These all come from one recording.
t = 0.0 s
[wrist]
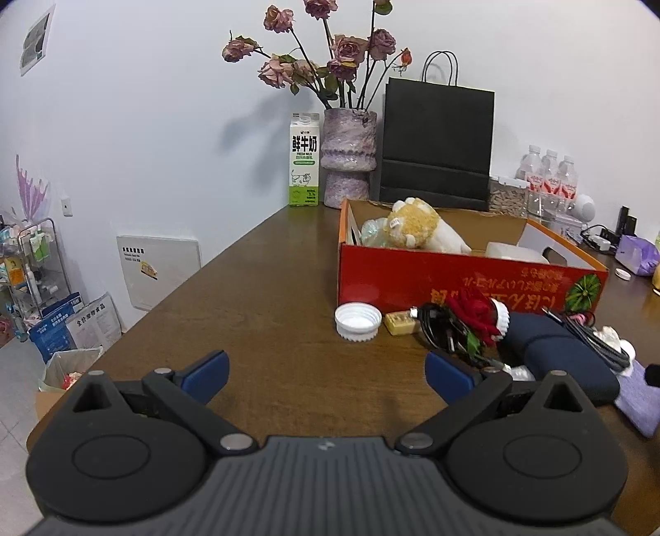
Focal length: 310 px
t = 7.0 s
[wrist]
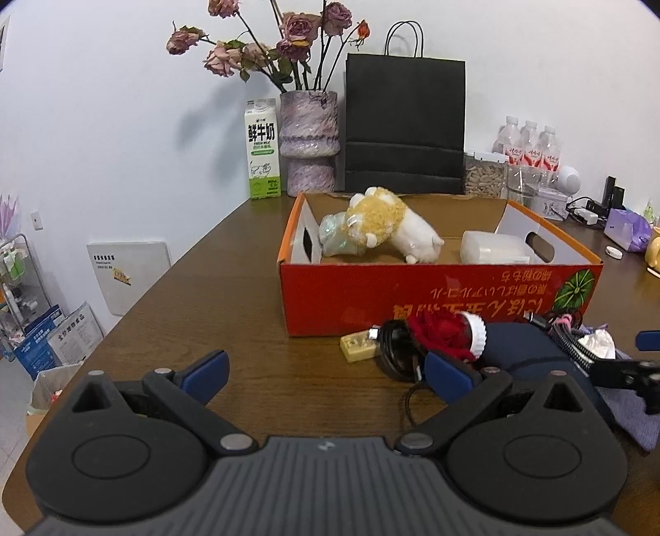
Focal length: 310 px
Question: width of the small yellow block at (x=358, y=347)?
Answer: 0.029 m

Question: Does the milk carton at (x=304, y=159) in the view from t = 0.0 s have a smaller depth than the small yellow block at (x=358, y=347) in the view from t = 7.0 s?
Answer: no

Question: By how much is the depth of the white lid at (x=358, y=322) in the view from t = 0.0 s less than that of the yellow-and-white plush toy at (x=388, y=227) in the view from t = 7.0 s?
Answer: 0.081 m

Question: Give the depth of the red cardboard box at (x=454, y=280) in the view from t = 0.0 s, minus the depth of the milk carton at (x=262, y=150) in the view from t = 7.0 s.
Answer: -0.373 m

